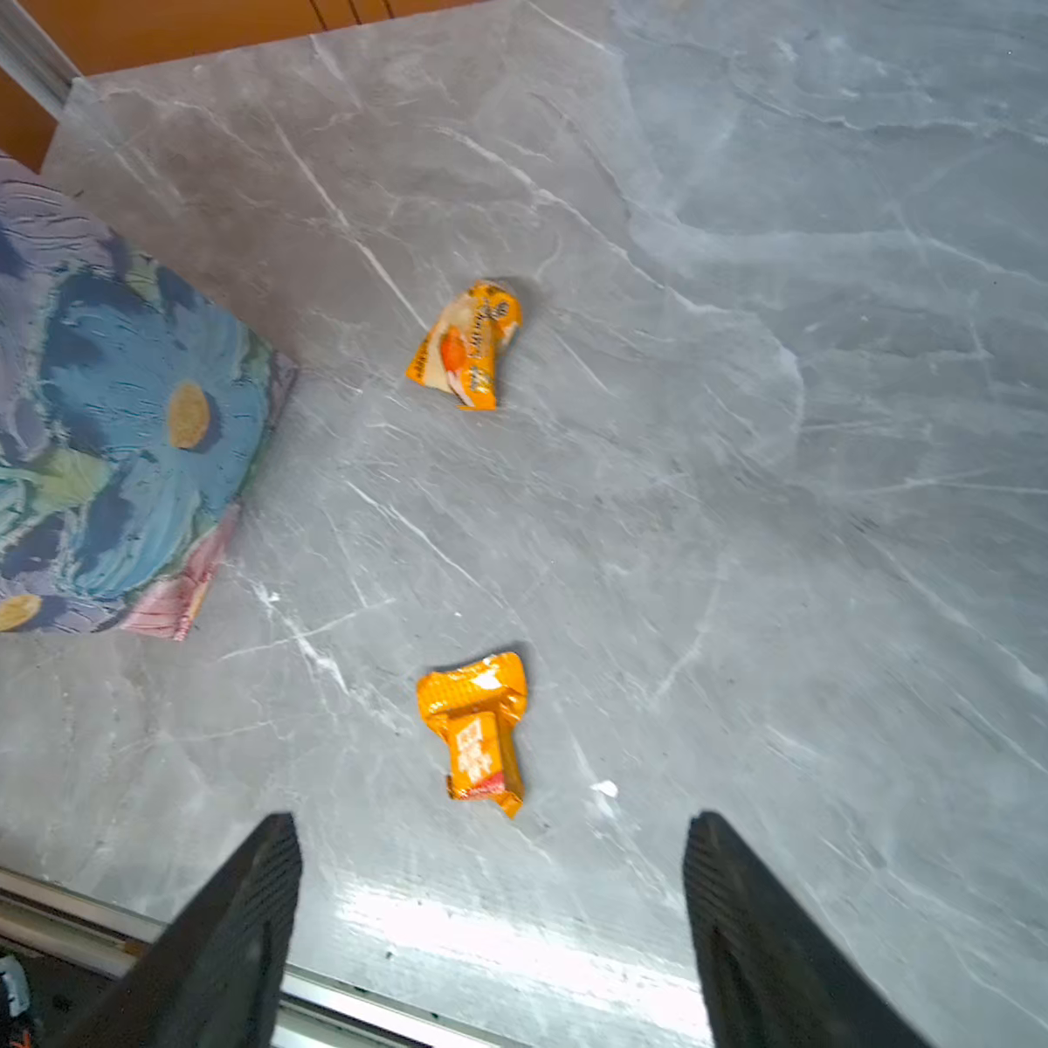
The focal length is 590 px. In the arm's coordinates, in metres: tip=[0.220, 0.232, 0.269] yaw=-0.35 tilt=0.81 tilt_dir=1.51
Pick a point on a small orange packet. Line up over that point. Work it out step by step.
Small orange packet: at (471, 700)
Going straight down, the gripper lands at: (622, 752)
Gap right in the image ≈ -0.086 m
Gap up in the image ≈ 0.026 m
Image right, in the arm's axes = (cos(yaw), sin(yaw)) = (cos(-0.35), sin(-0.35)) = (0.939, -0.343)
Image up, in the arm's axes = (-sin(yaw), cos(yaw)) = (0.343, 0.939)
Move = gap right · image right + gap up · image up = -0.086 · (0.939, -0.343) + 0.026 · (0.343, 0.939) = (-0.072, 0.054) m
New position = tip + move = (0.220, 0.232) + (-0.072, 0.054) = (0.148, 0.286) m
Length of the move = √((-0.072)² + 0.054²) = 0.090 m
Lined up to begin with (within 0.02 m)? 0.090 ≥ 0.02, so no
